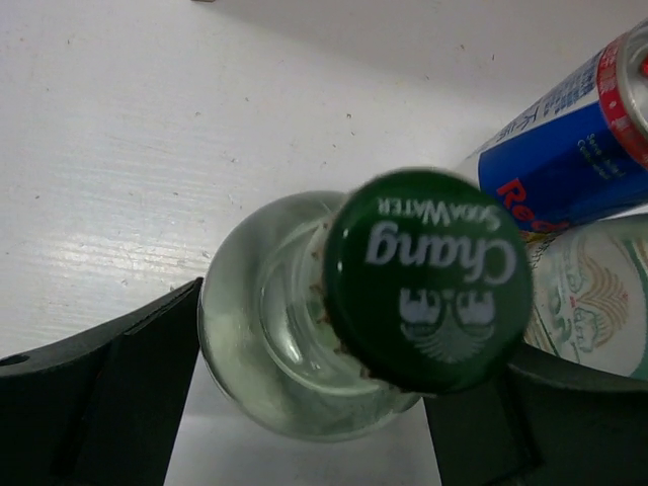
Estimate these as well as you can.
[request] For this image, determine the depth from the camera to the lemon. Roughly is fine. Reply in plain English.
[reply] I can't find the lemon in this picture.
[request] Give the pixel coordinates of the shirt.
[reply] No shirt in view, so I can't say.
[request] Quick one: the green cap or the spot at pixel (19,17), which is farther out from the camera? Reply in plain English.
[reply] the spot at pixel (19,17)
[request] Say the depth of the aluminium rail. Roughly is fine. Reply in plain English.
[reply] I can't answer that: there isn't an aluminium rail in the photo.
